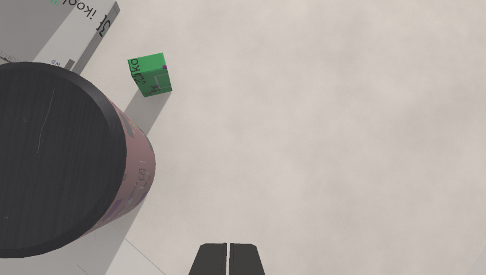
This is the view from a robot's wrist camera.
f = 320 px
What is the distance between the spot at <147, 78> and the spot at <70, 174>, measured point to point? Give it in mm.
93
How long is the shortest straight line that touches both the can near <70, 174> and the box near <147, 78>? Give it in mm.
20
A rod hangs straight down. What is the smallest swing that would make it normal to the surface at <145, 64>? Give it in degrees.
0
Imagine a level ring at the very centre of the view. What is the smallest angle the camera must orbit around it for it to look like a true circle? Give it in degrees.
11
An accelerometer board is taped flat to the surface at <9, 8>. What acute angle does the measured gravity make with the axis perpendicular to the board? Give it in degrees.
0
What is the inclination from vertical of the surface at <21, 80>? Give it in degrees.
90
